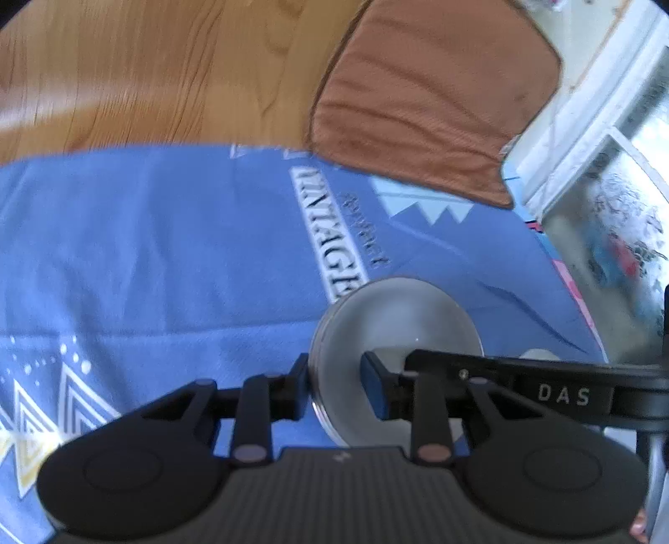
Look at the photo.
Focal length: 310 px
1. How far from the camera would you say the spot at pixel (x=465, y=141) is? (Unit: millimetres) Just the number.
435
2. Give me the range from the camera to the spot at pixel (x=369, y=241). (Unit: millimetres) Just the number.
272
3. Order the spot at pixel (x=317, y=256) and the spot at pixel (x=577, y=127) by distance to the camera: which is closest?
spot at pixel (x=317, y=256)
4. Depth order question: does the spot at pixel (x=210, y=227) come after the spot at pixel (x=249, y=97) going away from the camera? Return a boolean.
False
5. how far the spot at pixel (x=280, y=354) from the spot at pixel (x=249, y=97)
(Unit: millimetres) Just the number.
311
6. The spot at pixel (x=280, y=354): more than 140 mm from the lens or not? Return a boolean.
True
